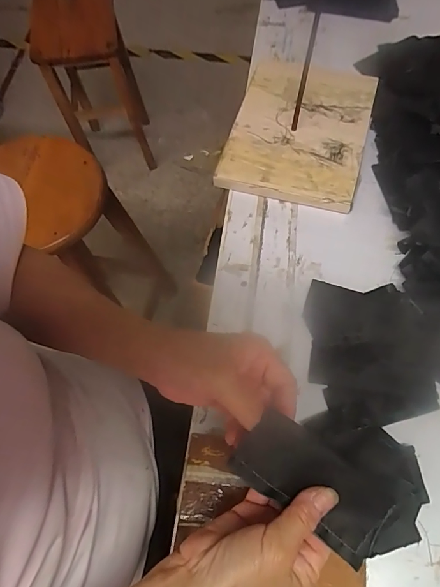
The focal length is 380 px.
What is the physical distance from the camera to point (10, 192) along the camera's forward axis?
34.3 centimetres

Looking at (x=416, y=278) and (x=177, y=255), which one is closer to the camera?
(x=416, y=278)

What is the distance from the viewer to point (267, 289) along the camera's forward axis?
1.541 ft

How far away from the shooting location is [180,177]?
63.87 inches

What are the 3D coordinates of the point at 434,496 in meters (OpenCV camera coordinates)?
(0.212, 0.201, 0.341)

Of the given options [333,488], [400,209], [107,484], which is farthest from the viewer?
[400,209]

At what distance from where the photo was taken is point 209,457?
371 millimetres

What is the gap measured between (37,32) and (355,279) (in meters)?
1.293

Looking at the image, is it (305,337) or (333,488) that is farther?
(305,337)

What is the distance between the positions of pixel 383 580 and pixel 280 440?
0.212 meters

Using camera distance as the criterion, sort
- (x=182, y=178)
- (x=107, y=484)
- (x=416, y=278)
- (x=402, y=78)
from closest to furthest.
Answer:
(x=107, y=484) → (x=416, y=278) → (x=402, y=78) → (x=182, y=178)

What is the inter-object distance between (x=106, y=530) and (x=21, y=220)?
27.2 centimetres

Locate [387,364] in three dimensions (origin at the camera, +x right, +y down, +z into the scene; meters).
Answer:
(0.184, 0.078, 0.399)

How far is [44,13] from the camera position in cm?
131.1

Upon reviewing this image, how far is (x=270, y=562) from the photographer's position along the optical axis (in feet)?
0.685

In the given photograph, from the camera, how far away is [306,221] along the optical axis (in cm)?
51.9

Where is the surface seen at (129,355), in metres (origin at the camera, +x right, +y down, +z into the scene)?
(-0.067, 0.047, 0.288)

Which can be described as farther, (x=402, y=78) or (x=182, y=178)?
(x=182, y=178)

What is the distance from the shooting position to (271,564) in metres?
0.208

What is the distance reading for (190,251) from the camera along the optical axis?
1.445m

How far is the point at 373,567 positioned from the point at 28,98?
87.94 inches

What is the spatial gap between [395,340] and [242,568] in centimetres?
29.6

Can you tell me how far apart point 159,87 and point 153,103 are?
0.322 feet
